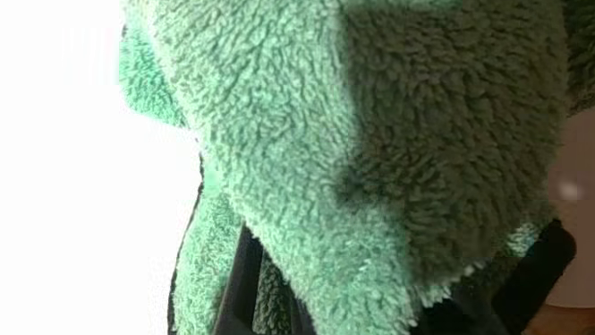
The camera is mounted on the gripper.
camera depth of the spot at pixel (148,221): 21.8 centimeters
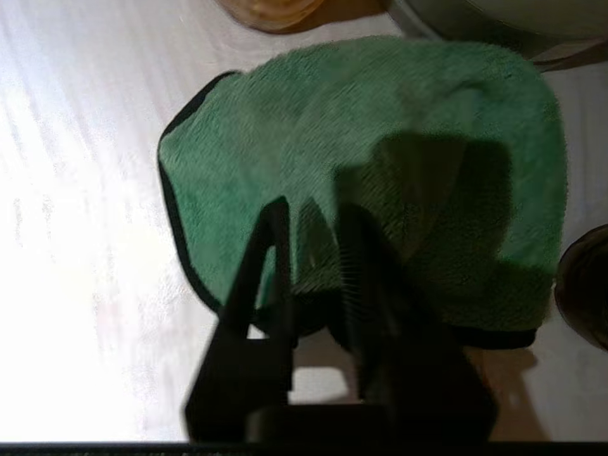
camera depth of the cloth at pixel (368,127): 15.2 centimeters
